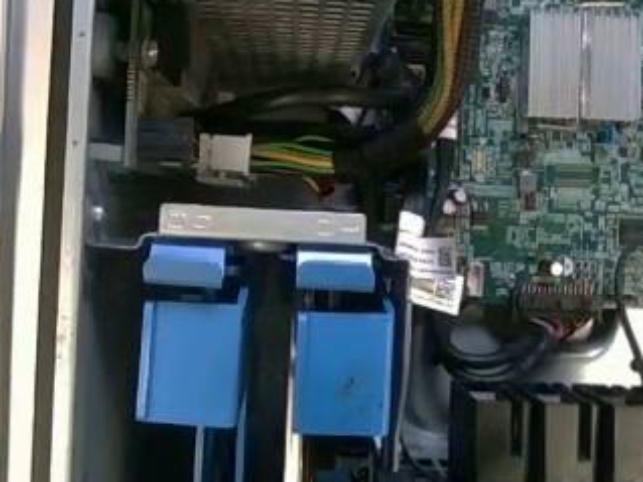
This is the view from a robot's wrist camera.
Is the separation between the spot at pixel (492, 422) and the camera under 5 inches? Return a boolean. False
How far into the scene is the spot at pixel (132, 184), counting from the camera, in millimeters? 189 millimeters or so.
